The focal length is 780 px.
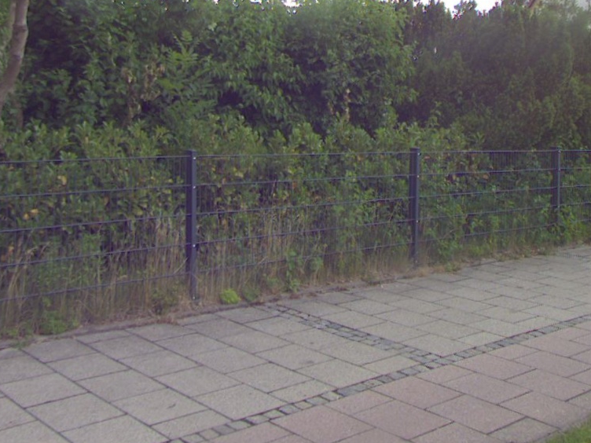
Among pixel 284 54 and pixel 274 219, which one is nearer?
pixel 274 219

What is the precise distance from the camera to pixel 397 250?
7135 mm

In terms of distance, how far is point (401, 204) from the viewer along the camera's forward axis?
7.19 meters

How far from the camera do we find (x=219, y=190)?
21.2 feet

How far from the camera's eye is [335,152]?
781 cm

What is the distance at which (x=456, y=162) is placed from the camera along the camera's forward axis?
8721 millimetres

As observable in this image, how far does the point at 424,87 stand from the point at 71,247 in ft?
19.8

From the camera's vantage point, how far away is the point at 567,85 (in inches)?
386

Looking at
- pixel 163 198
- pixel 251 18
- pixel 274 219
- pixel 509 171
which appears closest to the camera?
pixel 163 198

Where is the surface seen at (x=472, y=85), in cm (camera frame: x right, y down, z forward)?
(226, -168, 996)

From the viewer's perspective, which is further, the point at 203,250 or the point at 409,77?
the point at 409,77

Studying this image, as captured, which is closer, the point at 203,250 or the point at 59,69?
the point at 203,250

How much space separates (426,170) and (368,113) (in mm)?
1286

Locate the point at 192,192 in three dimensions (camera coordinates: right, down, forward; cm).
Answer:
(-84, -23, 639)

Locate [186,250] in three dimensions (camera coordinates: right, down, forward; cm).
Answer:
(-88, 22, 626)

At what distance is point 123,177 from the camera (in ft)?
18.8

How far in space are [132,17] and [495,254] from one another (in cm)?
443

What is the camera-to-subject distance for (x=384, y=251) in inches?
278

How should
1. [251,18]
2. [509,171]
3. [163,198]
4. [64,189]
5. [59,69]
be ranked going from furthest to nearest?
[509,171] > [251,18] > [59,69] > [163,198] > [64,189]

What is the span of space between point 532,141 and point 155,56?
14.9ft

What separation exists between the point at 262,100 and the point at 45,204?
3.04 metres

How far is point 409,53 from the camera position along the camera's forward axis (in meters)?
9.41

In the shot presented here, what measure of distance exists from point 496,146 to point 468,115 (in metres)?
0.49
